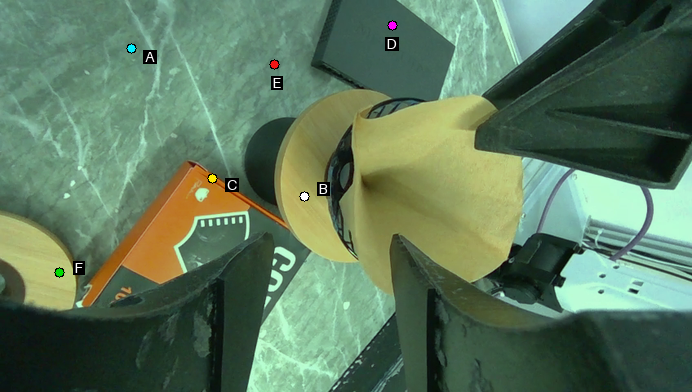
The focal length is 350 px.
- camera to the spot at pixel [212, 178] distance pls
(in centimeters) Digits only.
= 27.9
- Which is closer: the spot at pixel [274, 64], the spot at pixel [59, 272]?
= spot at pixel [59, 272]
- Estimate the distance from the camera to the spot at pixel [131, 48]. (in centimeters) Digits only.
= 28.3
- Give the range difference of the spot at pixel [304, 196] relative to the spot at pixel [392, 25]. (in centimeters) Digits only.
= -15.2
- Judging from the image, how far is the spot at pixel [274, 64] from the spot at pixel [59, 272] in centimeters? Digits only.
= 25.0
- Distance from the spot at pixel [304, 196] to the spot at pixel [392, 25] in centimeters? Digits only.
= 25.1
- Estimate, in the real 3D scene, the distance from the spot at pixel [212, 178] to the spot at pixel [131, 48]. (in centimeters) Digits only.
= 12.5
